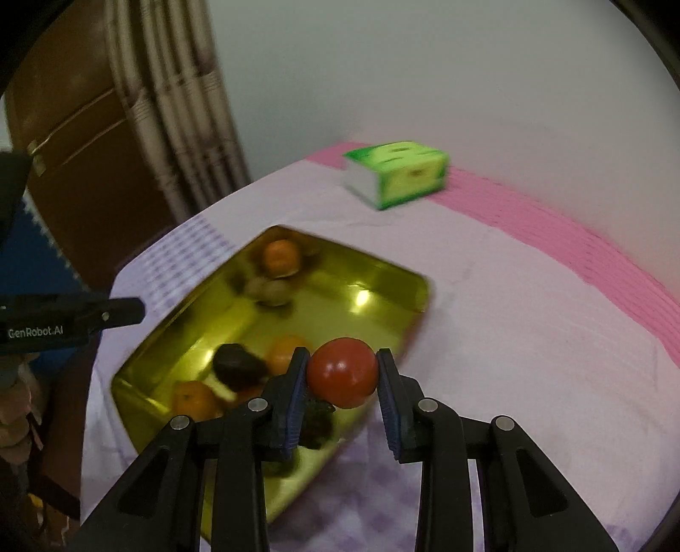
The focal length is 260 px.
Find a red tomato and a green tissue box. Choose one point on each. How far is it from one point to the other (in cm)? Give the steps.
Red tomato: at (343, 367), depth ~ 9.9 cm
Green tissue box: at (388, 175), depth ~ 31.1 cm
Offset across the image ~ 18.5 cm
Depth offset = 31.1 - 9.9 = 21.2 cm
Straight-line distance = sqrt(offset across the image**2 + depth offset**2) = sqrt(18.5**2 + 21.2**2) = 28.1 cm
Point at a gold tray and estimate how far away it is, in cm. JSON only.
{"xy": [348, 292], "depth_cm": 24.9}
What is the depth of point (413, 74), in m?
0.353
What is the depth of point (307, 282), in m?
0.263
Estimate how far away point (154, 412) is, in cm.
17.6
